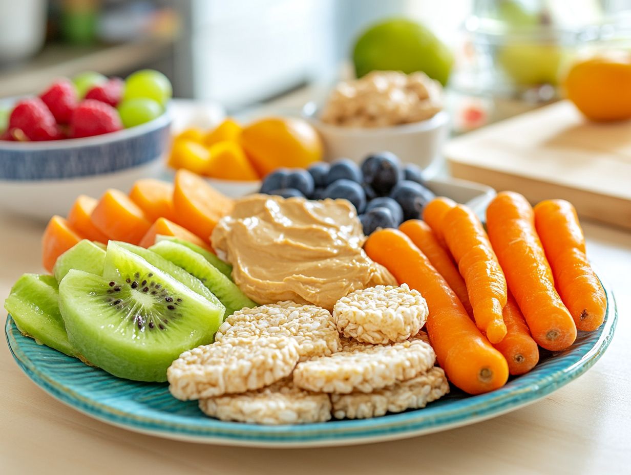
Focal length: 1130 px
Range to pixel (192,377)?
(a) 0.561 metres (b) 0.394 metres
b
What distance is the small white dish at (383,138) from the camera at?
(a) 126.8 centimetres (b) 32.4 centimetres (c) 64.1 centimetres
c
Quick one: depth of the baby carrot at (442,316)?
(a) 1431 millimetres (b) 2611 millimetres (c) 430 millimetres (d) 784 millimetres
c
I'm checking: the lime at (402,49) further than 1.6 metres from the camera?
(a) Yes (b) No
b
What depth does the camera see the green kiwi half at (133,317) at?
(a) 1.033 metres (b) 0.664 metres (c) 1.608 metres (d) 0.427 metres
d
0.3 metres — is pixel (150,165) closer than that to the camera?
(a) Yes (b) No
b
